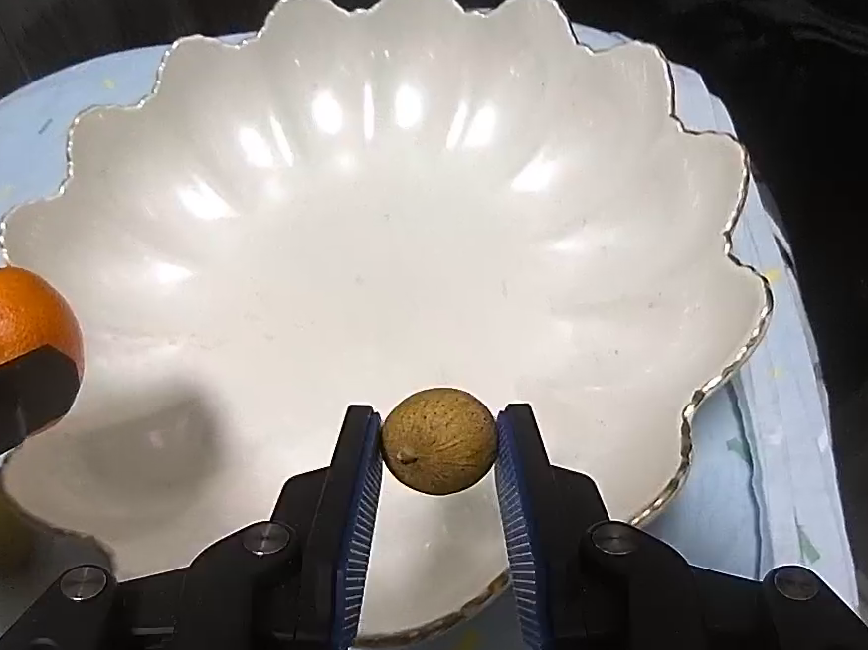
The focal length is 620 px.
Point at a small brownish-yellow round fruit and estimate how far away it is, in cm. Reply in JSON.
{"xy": [436, 435], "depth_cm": 10.6}
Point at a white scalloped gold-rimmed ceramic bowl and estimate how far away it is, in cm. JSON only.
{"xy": [409, 194], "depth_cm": 27.8}
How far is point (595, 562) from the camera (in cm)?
7.2
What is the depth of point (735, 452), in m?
0.19
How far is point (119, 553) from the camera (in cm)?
13.9
